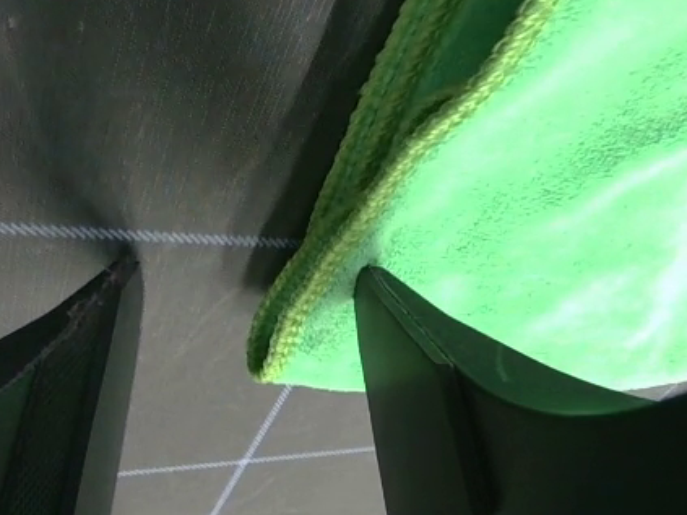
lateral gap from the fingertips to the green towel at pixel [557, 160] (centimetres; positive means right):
+6.9
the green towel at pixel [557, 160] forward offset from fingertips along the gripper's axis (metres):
0.015
